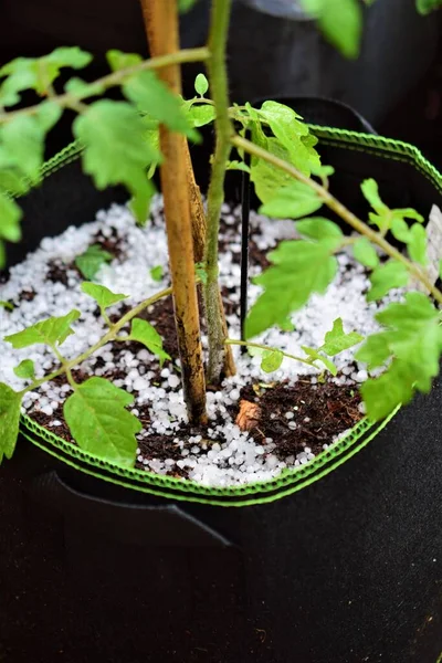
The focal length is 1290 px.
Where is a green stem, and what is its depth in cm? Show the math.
Position in the image: (100, 343)
Endpoints: (22, 395), (170, 287)
Span in pixels = sqrt((170 - 22)^2 + (395 - 287)^2) = 183 px
Actual span: about 12.2 cm
Depth = focal length * actual span / span in pixels = 1290 * 12.2 / 183 = 86.0 cm
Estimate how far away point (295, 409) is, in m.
1.021
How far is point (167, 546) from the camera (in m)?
0.829
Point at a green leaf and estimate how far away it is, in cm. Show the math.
Position in the image: (117, 149)
Endpoints: (94, 103), (145, 219)
Span in pixels = sqrt((145 - 94)^2 + (219 - 103)^2) = 127 px
Actual span: about 6.3 cm
Depth = focal length * actual span / span in pixels = 1290 * 6.3 / 127 = 64.0 cm
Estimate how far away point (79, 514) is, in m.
0.831
